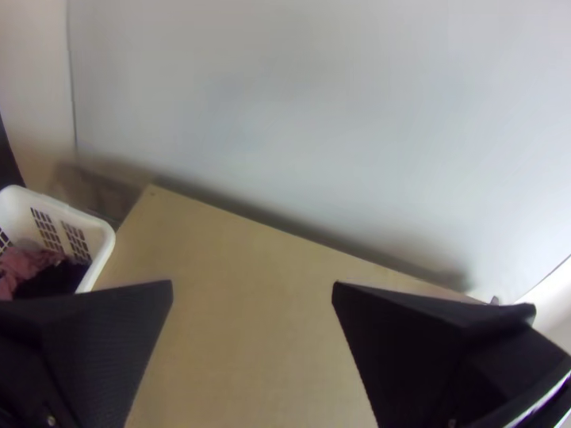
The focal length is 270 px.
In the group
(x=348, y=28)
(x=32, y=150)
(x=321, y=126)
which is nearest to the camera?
(x=348, y=28)

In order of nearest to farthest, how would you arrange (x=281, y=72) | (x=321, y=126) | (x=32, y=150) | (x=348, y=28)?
(x=348, y=28), (x=281, y=72), (x=321, y=126), (x=32, y=150)

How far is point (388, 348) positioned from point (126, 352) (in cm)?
7.8

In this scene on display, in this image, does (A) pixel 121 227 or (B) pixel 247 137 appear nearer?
(A) pixel 121 227

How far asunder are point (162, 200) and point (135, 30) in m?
0.400

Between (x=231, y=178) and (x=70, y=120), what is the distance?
568 millimetres

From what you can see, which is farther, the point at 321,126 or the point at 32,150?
the point at 32,150

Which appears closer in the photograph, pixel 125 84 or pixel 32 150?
pixel 125 84

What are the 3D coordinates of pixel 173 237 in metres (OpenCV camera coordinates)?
(-0.224, 0.047, 0.514)

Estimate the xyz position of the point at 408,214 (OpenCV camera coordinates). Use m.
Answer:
(0.322, 0.000, 0.662)

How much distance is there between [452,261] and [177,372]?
81.5 cm

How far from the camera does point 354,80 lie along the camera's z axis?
18.32 inches

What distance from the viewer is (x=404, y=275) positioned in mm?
661

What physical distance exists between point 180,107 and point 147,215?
25.7 cm

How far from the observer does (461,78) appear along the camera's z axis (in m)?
0.405

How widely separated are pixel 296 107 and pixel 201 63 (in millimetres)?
215

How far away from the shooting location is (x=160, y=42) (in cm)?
44.9

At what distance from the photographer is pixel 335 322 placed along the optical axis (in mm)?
509

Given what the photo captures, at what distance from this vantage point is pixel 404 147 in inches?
21.38

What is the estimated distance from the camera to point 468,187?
57.3 centimetres

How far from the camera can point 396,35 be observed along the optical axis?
38.3 cm

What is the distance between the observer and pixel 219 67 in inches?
19.03

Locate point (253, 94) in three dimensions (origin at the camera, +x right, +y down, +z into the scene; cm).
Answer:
(-6.0, -24.3, 51.8)
